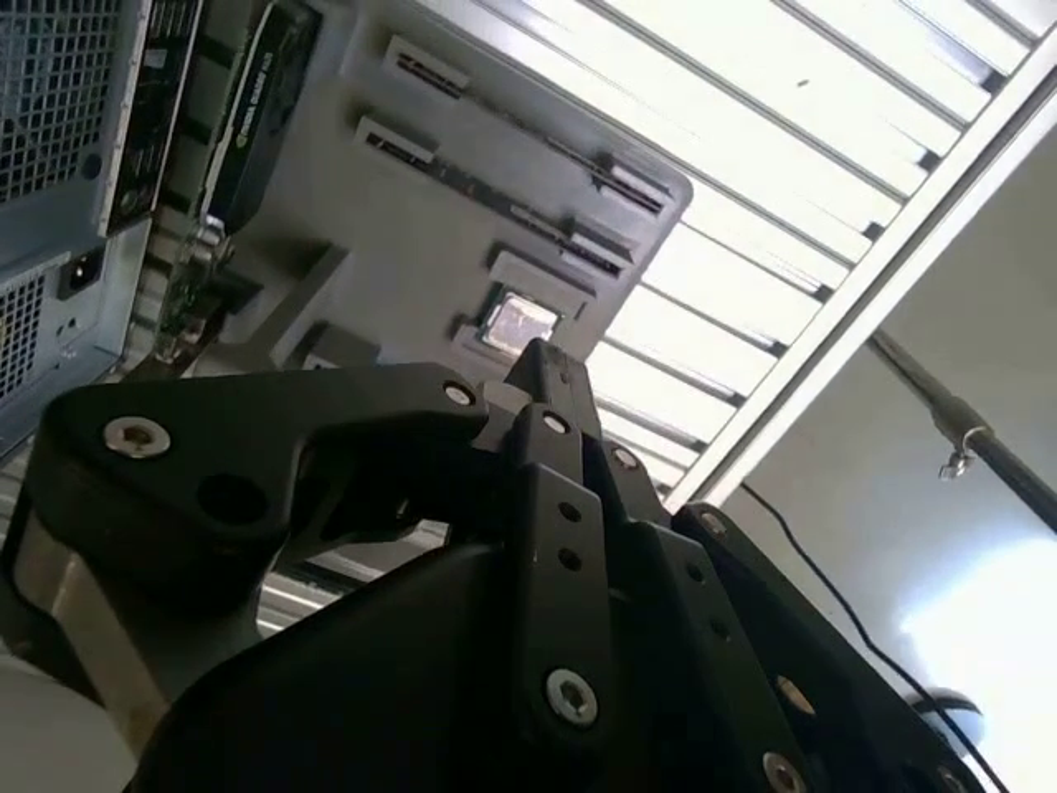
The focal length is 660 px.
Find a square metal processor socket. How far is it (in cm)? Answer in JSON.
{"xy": [519, 321], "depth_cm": 34.9}
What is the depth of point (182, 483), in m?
0.067
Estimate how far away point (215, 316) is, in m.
0.325
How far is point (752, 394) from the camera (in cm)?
39.5
